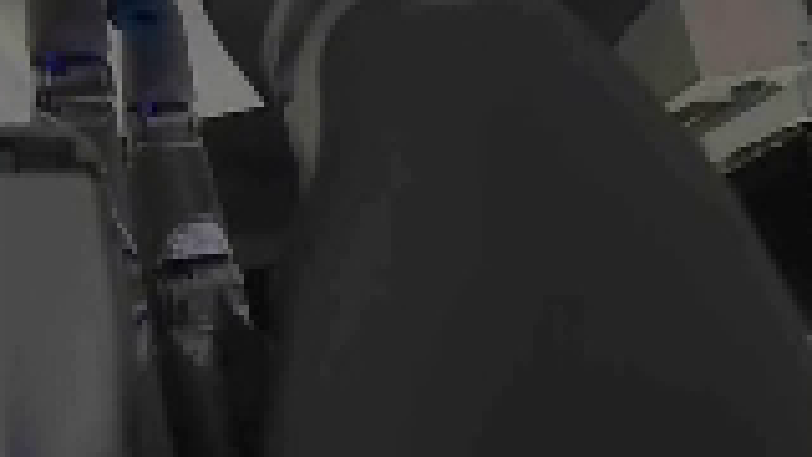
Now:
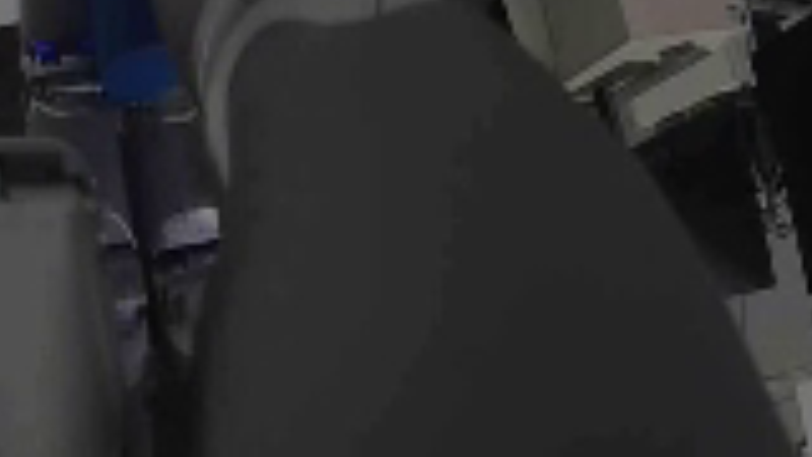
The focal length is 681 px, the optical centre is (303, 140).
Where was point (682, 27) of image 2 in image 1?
[754, 65]
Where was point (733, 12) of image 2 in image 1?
[804, 48]
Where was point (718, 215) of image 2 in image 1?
[790, 252]
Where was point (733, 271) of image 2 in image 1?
[804, 308]
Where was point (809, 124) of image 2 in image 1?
out of view
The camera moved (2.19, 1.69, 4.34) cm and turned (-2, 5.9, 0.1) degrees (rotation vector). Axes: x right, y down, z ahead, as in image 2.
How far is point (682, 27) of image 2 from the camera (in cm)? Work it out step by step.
In image 1: (754, 65)
Lens distortion: too large to triangulate
Estimated depth ~ 131.6 cm
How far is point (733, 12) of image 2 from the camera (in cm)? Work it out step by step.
In image 1: (804, 48)
Lens distortion: too large to triangulate
Estimated depth ~ 139.4 cm
